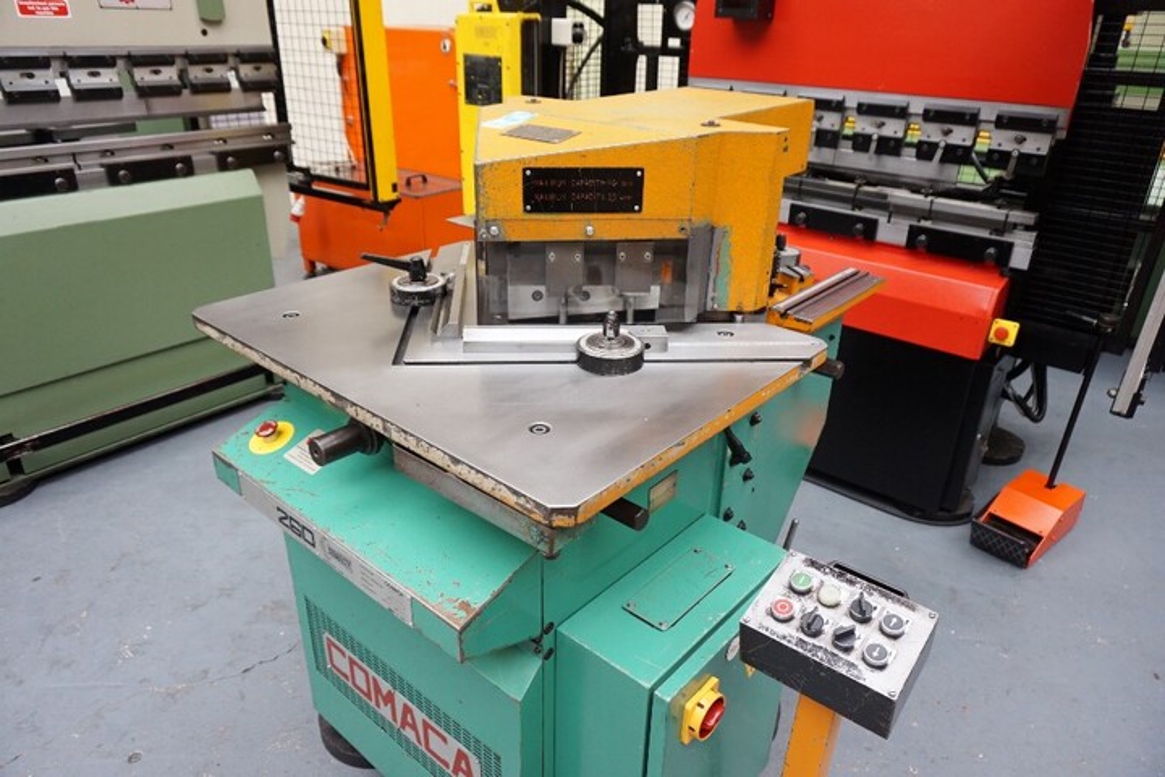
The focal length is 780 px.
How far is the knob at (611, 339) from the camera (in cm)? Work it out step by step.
Opposite edges: (575, 346), (645, 346)
Physical size ≈ 10.1 cm
Size in pixels = 645 - 575 = 70 px
Depth = focal length · physical size / size in pixels = 780 · 10.1 / 70 = 112.5 cm
